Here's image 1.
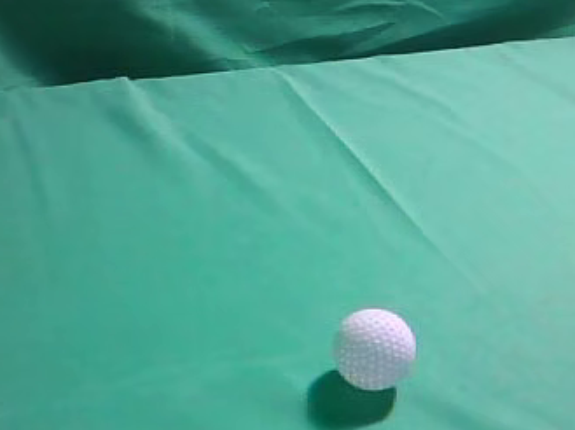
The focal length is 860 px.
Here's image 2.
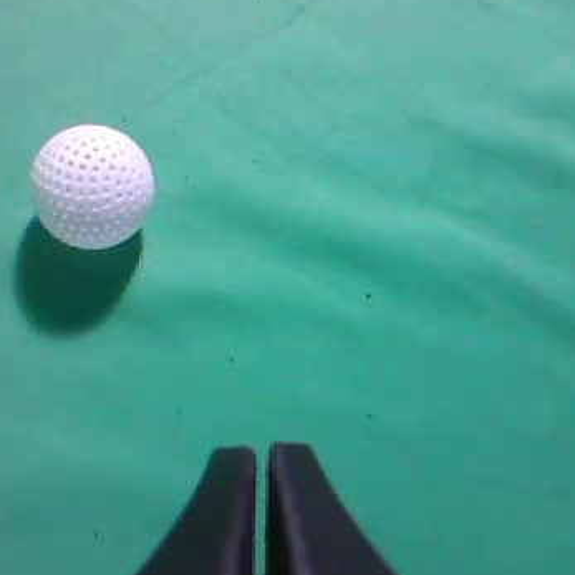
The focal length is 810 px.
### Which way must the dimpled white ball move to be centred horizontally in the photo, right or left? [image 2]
right

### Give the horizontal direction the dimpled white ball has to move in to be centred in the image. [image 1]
left

